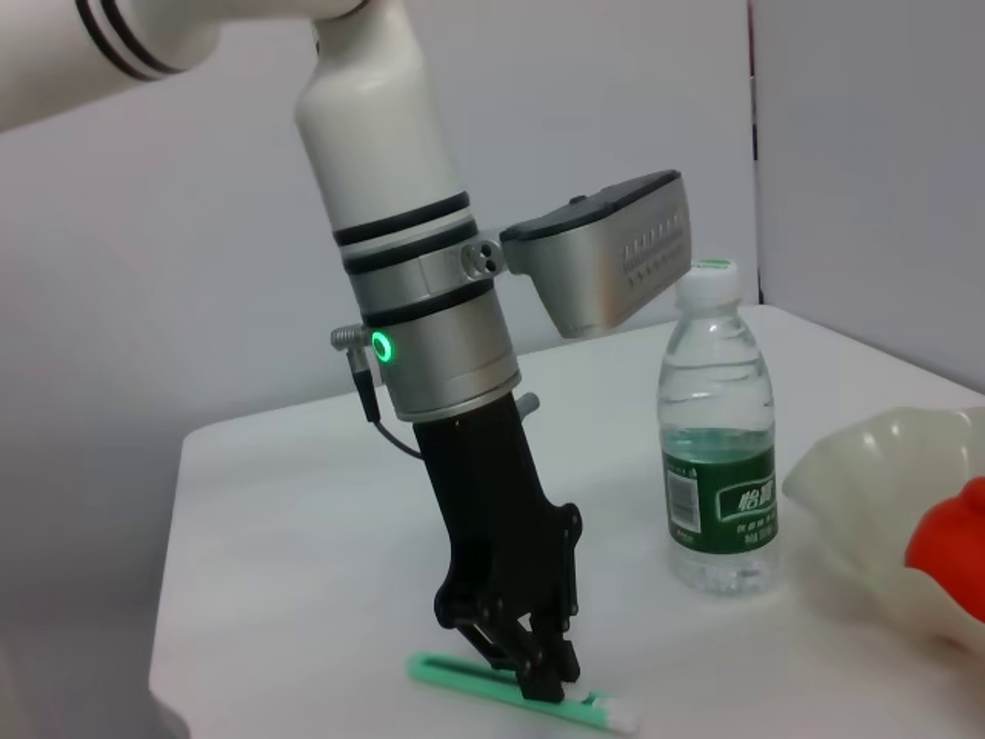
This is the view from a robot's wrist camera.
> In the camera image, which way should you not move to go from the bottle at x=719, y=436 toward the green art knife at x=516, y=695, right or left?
Right.
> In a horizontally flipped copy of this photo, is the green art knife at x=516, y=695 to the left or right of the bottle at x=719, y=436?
Right.
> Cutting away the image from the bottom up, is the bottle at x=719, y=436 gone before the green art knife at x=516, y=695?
No.
